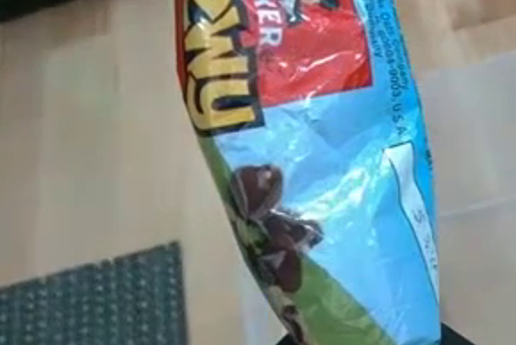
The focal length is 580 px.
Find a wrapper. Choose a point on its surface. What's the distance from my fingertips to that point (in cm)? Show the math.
Where the fingertips would meet: at (379, 341), depth ≈ 10.9 cm
Wrapper: at (295, 75), depth ≈ 8.1 cm
Ahead = object depth - fingertip depth = 8.1 - 10.9 = -2.8 cm
Right of the fingertips ≈ -1.4 cm
Down from the fingertips ≈ -4.2 cm
Total distance = √(ahead² + right² + down²) = √((-2.8)² + (-1.4)² + (-4.2)²) = 5.2 cm
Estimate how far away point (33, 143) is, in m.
0.31
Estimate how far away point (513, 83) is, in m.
0.26
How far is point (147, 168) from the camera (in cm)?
28.9
